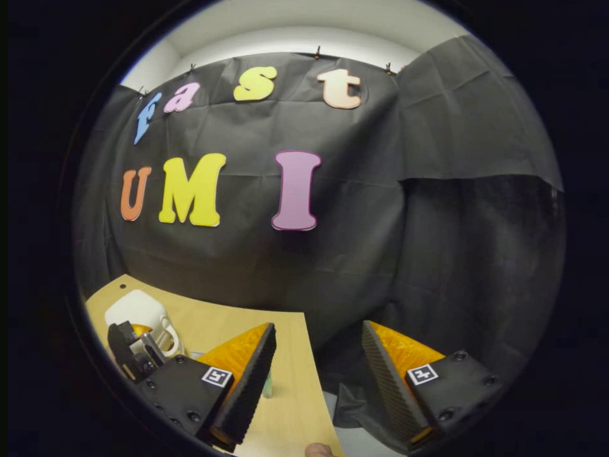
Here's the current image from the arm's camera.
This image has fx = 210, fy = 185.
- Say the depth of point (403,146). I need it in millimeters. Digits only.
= 841
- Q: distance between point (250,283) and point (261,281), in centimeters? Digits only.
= 4.8
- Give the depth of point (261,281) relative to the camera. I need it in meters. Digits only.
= 0.840
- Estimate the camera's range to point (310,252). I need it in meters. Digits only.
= 0.845
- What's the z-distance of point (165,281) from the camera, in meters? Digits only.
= 0.799
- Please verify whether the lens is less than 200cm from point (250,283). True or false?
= true
